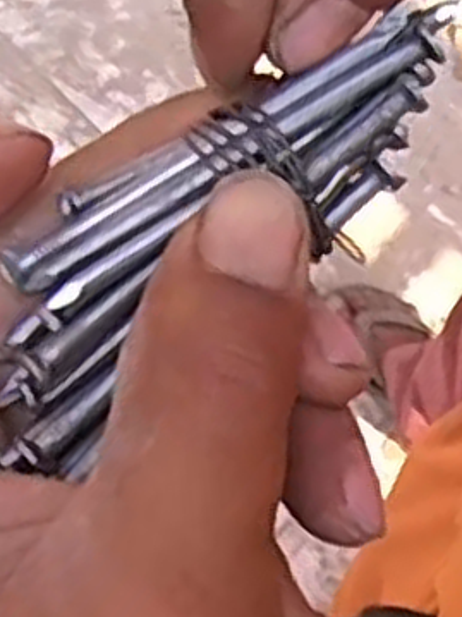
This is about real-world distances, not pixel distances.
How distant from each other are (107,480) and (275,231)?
0.129 ft

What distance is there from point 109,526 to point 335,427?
0.044 meters

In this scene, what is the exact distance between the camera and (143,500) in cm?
14.5

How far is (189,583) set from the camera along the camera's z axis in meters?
0.141

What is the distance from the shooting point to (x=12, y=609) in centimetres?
14.8

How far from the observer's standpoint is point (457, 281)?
1373 mm

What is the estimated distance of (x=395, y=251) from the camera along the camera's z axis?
1393 mm

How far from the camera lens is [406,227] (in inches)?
55.10

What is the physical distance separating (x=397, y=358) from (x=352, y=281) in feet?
0.446

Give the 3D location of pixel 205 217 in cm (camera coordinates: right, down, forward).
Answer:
(-0.3, -1.2, 15.9)

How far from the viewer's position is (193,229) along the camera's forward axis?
0.522 feet

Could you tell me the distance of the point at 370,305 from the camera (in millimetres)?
1328

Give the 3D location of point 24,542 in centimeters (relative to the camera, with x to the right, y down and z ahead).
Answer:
(-2.6, 2.9, 15.3)

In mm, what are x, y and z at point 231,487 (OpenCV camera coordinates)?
(0, 21, 145)

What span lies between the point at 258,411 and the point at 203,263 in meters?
0.021

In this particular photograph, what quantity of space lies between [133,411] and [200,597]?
0.078 ft

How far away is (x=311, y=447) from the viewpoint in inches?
6.89
